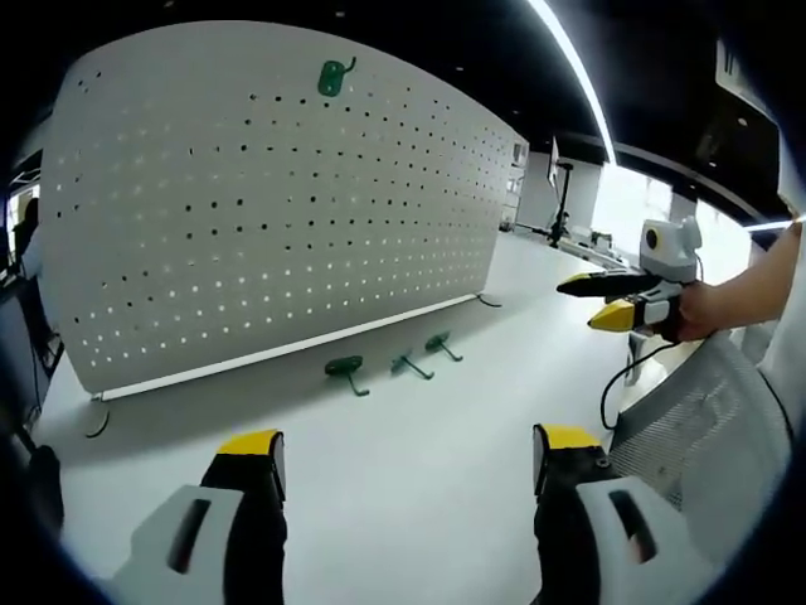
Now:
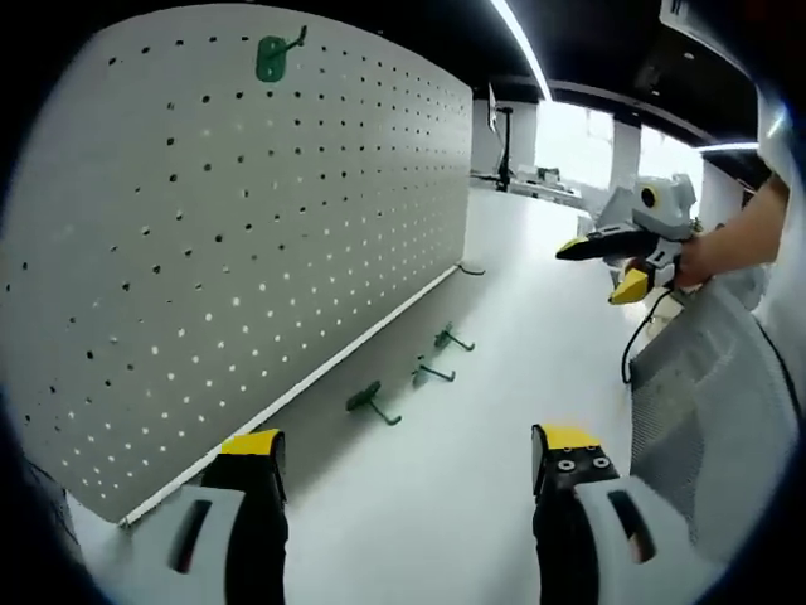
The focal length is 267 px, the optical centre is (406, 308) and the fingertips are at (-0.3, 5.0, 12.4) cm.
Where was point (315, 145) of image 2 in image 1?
[357, 152]
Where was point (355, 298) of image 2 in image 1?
[365, 287]
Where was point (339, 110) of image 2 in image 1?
[381, 128]
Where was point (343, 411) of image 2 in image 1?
[321, 373]
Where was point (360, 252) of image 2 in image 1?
[380, 251]
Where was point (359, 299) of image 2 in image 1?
[368, 290]
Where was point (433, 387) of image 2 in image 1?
[410, 379]
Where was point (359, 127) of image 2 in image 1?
[397, 146]
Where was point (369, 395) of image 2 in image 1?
[349, 367]
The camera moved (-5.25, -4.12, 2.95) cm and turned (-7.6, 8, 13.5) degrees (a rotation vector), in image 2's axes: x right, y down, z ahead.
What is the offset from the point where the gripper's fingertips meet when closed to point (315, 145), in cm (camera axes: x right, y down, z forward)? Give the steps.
In image 1: (357, 152)
Lens distortion: large, but it mostly cancels out here
Without the rotation = (357, 152) rotated by (7.6, -8, -13.5) degrees = (265, 114)
Parallax in x = 265 - 315 = -50 px
Pixels from centre = 265 - 406 = -141 px
Depth = (focal length × move right - pixels from centre × move ahead) / parallax = (267 × (-5.25) - (-141) × 2.95) / (-50) = (-1401.75 - (-415.95)) / (-50) = -985.8 / (-50) = 19.7 cm
Right of the camera ≈ -8.2 cm
Down from the camera ≈ -14.6 cm
Offset = (right, down, depth) - fingertips = (-8.2, -14.6, 19.7) - (-0.3, 5.0, 12.4) = (-7.9, -19.6, 7.3) cm
Between the fingers? no
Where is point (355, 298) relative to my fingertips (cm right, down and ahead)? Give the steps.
In image 1: (365, 287)
Lens distortion: small
Without the rotation = (365, 287) rotated by (7.6, -8, -13.5) degrees = (317, 265)
Parallax in x = 317 - 355 = -38 px
Pixels from centre = 317 - 406 = -89 px
Depth = (focal length × move right - pixels from centre × move ahead) / parallax = (267 × (-5.25) - (-89) × 2.95) / (-38) = (-1401.75 - (-262.55)) / (-38) = -1139.2 / (-38) = 30.0 cm
Right of the camera = (x - centre x) × depth / focal length = (355 - 406) × 30.0 / 267 = -5.7 cm
Down from the camera = (y - centre y) × depth / focal length = (298 - 308) × 30.0 / 267 = -1.1 cm
Offset = (right, down, depth) - fingertips = (-5.7, -1.1, 30.0) - (-0.3, 5.0, 12.4) = (-5.4, -6.1, 17.6) cm
Between the fingers? no
